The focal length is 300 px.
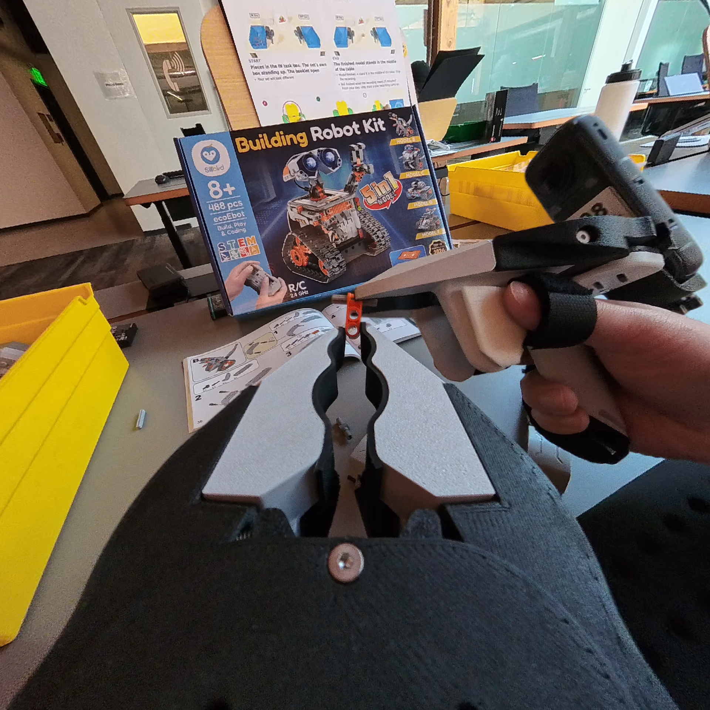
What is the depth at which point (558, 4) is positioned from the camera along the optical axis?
3983mm

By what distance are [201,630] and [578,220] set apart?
0.572ft

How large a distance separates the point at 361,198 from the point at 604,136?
279 mm

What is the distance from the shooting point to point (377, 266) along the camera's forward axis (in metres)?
0.405

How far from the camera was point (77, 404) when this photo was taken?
0.838 feet

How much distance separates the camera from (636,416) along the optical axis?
14.5 centimetres

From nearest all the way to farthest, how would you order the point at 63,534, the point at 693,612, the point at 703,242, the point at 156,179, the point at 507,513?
the point at 507,513 < the point at 693,612 < the point at 63,534 < the point at 703,242 < the point at 156,179

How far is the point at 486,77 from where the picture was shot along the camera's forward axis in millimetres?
4049

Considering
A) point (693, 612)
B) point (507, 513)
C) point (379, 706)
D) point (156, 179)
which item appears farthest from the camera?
point (156, 179)

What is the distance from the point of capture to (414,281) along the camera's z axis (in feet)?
0.453

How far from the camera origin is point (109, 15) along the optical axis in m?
2.839

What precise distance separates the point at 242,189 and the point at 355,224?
5.79 inches

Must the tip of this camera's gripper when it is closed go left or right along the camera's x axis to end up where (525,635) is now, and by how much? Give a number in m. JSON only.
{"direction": "right", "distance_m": 0.025}

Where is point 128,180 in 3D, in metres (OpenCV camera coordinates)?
(-2.665, -2.048, 3.499)

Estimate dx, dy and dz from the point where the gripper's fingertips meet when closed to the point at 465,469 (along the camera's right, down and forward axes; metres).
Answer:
(0.026, 0.041, -0.084)

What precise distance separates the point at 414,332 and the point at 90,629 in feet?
1.070

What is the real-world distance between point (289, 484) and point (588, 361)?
155mm

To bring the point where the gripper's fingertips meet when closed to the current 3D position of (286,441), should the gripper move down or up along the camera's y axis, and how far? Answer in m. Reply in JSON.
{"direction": "down", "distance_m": 0.037}

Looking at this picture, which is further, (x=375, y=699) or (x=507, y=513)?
(x=507, y=513)

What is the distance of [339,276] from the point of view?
1.295 feet

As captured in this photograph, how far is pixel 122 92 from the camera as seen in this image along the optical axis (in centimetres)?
312.0

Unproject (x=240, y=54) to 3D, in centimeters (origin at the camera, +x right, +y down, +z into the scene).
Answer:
(-15.5, -40.7, 40.3)

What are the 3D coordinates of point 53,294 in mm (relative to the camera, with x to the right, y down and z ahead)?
(-310, -62, 306)

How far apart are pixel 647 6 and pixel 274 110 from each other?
7486mm

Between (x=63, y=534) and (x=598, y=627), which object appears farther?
(x=63, y=534)

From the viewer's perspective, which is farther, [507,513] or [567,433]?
[567,433]

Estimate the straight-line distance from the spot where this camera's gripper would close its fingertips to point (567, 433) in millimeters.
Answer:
122
